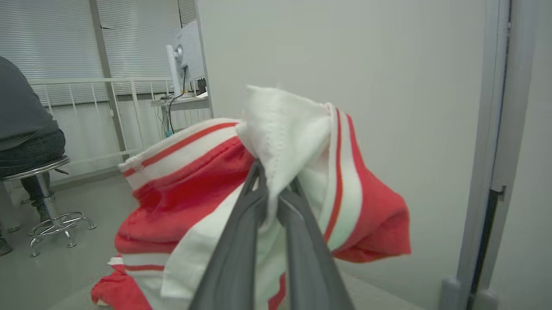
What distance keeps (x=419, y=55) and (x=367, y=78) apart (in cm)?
12.1

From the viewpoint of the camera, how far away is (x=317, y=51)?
0.630 meters

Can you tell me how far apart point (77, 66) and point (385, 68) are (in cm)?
276.2

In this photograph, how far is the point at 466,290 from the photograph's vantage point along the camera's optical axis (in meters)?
0.470

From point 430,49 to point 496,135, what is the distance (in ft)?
0.733

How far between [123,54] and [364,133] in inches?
105.17

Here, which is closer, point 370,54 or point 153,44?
point 370,54

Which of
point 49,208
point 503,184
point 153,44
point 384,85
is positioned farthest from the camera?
point 153,44

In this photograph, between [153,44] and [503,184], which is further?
[153,44]

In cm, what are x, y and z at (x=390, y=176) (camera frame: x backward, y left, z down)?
(-54.8, -30.2, 6.3)

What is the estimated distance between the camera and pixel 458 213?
0.463m

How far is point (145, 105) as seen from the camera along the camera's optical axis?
2523 mm

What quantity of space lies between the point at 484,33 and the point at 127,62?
2824mm

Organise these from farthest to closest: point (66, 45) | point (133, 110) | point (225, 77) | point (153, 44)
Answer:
1. point (133, 110)
2. point (153, 44)
3. point (66, 45)
4. point (225, 77)

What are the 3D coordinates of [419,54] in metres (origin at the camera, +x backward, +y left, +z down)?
(-0.468, -0.327, -0.223)

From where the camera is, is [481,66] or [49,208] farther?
[49,208]

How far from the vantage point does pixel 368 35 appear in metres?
0.533

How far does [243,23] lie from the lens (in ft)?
2.089

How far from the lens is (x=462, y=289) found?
475 mm

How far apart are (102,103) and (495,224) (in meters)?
3.392

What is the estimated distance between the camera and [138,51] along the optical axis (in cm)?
226.4

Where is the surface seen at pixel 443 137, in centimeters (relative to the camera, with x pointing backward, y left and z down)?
(-46.1, -37.5, -3.5)

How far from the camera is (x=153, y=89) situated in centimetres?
247.0
